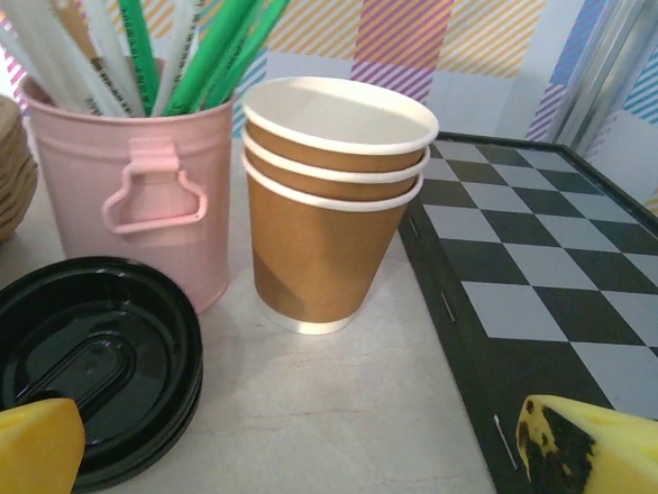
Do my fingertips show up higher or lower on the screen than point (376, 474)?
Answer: higher
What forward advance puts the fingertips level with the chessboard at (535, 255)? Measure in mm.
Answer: 169
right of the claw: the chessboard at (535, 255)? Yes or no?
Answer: yes
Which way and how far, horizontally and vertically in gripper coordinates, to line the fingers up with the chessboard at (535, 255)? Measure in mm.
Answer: right by 143, down by 44
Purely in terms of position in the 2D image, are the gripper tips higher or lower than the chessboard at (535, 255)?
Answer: lower
